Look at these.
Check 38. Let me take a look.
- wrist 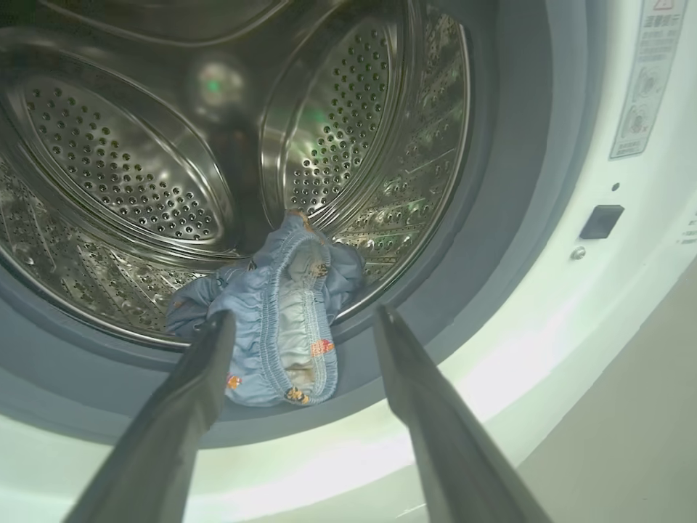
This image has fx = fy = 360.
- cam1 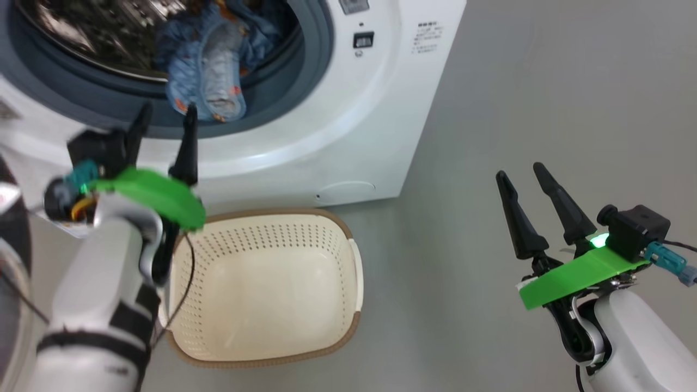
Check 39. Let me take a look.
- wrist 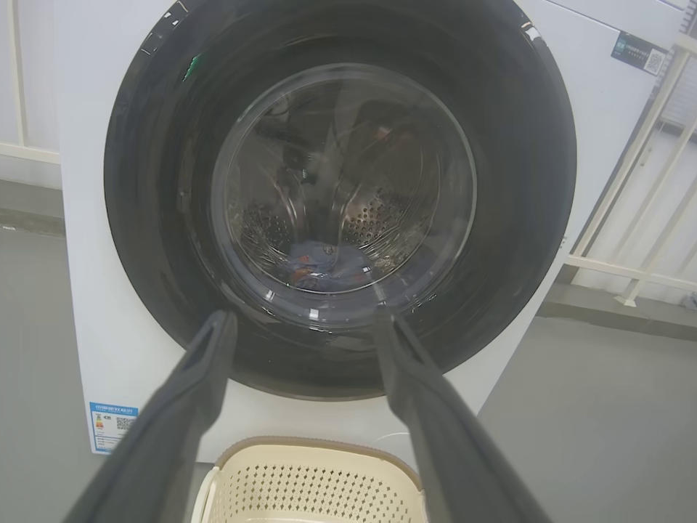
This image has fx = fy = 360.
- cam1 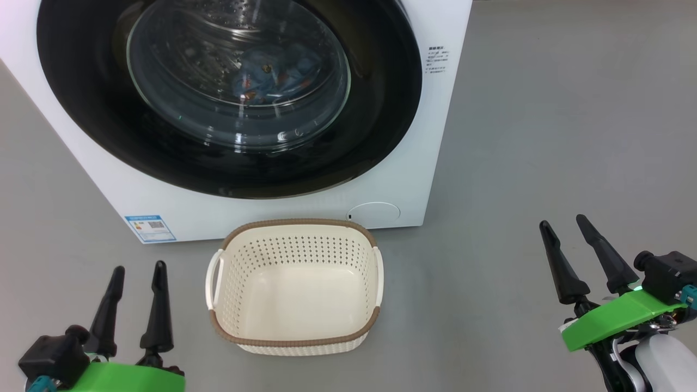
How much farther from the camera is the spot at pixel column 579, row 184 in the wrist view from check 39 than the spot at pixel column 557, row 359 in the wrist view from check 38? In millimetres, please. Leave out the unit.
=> 162
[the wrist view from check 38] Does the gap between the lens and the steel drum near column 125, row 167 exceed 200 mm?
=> yes
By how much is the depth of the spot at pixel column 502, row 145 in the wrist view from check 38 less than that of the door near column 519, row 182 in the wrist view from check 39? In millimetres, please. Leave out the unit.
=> 190
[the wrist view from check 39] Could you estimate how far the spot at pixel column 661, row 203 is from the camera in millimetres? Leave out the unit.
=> 1447
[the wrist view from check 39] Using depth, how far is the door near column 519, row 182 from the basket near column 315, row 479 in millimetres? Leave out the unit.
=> 489
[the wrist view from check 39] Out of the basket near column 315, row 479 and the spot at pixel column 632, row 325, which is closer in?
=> basket near column 315, row 479
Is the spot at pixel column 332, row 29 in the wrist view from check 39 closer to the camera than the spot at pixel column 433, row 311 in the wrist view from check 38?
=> no
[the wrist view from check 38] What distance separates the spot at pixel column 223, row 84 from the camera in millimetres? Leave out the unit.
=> 419
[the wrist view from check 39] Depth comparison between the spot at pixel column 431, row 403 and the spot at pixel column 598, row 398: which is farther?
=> spot at pixel column 598, row 398
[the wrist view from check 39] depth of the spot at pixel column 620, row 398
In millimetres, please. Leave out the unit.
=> 1088
